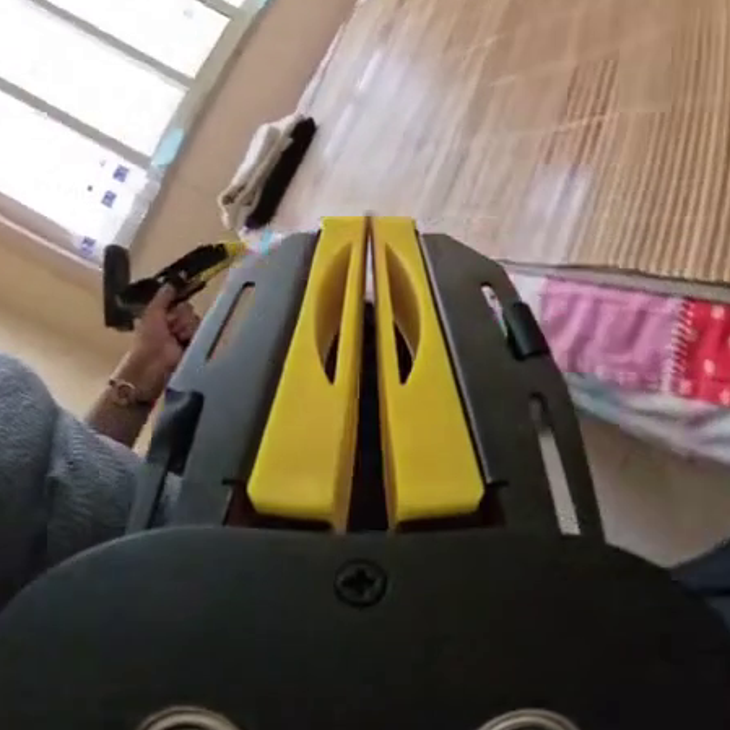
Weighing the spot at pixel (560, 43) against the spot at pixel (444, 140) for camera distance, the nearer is the spot at pixel (560, 43).
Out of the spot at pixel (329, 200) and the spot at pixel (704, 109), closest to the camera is the spot at pixel (704, 109).
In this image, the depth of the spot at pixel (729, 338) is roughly 18.9 centimeters.
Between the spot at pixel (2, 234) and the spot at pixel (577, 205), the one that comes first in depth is the spot at pixel (577, 205).
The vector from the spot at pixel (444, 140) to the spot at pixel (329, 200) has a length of 29.7 centimeters.
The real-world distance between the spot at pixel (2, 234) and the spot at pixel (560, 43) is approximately 174.6 centimeters.
